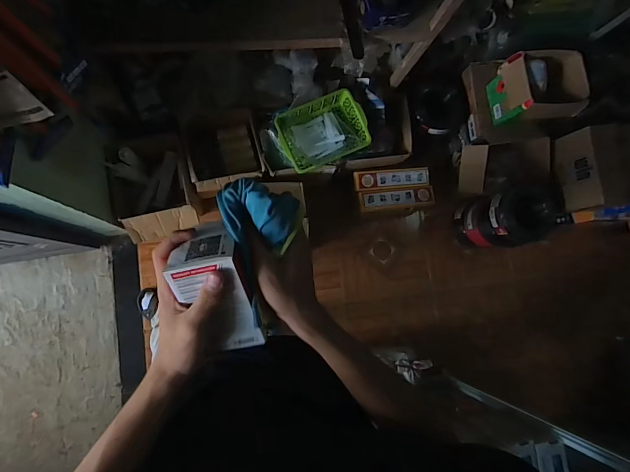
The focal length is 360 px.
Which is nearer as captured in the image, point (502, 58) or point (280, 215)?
point (280, 215)

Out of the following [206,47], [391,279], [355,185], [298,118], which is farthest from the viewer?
[391,279]

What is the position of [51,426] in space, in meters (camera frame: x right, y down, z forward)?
(-0.971, 0.702, 1.266)

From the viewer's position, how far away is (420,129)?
4.716 feet

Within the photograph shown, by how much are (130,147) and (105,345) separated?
2.480 feet

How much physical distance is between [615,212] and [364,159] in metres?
1.03

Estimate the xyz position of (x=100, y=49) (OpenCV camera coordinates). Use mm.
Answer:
(-556, -484, 898)

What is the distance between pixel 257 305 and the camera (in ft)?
1.20

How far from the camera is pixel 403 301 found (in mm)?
1533

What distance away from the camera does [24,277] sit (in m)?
1.29

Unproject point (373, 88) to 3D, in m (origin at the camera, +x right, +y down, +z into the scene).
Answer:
(0.216, -0.551, 1.353)

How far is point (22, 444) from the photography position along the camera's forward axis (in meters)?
1.25

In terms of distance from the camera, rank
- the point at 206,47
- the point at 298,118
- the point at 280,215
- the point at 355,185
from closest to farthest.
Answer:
the point at 280,215, the point at 206,47, the point at 298,118, the point at 355,185

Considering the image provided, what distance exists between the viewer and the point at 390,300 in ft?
5.02

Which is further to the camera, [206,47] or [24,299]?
[24,299]

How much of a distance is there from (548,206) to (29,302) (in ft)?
6.38

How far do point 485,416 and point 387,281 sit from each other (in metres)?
0.57

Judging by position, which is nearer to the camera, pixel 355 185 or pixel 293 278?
pixel 293 278

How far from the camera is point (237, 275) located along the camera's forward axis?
1.116 feet

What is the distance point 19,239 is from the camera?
108.6 centimetres

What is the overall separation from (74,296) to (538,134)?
183.6 cm

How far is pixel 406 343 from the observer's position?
152.3 centimetres

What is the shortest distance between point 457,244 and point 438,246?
0.285ft
